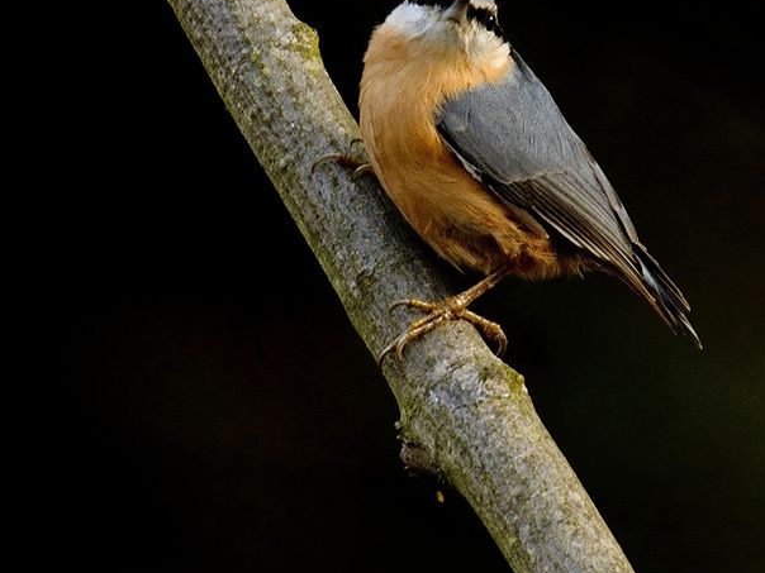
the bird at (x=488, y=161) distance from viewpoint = 20.8 in
